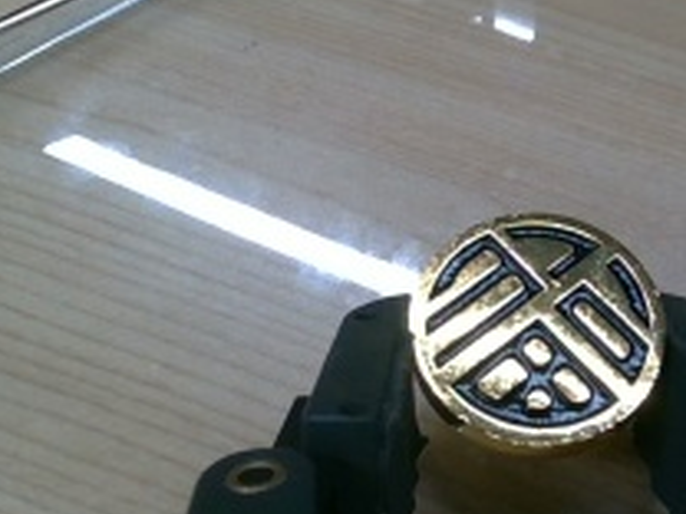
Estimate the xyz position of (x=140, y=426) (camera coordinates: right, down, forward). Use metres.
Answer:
(-0.033, 0.028, 0.123)

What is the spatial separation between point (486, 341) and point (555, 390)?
10 mm

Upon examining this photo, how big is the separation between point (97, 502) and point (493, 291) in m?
0.073

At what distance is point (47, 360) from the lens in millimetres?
133

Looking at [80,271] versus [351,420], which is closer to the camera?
[351,420]

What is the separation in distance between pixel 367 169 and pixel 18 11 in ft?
0.302

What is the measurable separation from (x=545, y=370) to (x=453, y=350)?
0.037 ft

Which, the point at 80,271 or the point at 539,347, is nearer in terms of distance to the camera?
the point at 539,347

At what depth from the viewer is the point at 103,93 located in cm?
16.1

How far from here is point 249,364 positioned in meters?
0.126

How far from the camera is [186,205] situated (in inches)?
5.66

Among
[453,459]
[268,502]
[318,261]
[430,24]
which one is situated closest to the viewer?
[268,502]

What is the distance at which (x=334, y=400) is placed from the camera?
0.074 meters

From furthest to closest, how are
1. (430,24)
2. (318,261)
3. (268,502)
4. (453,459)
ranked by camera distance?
(430,24)
(318,261)
(453,459)
(268,502)

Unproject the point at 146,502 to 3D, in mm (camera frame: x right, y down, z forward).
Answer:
(-30, 39, 117)

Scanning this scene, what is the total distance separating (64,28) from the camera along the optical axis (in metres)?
0.173

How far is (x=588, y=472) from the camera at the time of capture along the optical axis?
10.6cm

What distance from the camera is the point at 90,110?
6.27 inches

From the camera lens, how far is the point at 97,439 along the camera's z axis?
0.124 metres

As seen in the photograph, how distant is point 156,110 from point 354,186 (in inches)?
1.81

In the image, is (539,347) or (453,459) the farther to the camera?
(453,459)

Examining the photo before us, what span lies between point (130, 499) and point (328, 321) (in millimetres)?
42

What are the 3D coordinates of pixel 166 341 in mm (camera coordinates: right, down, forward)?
(-30, 15, 130)
